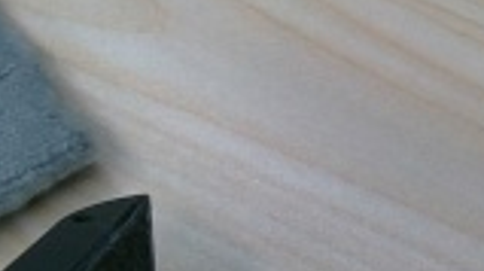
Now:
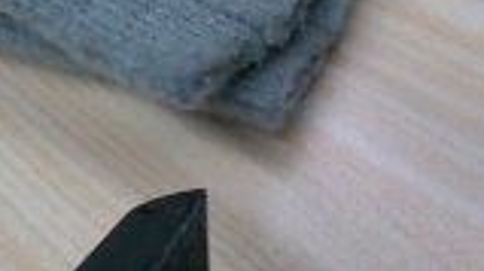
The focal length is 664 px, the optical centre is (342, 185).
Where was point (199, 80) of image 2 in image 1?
moved
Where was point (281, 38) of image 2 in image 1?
moved
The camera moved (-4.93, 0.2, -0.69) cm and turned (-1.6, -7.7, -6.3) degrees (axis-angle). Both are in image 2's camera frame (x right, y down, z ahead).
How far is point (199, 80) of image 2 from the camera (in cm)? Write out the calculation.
Match in image 1: it moved, so can't triangulate
Estimated depth ~ 11.8 cm
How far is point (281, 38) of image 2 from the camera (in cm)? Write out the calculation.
Match in image 1: it moved, so can't triangulate
Estimated depth ~ 12.7 cm
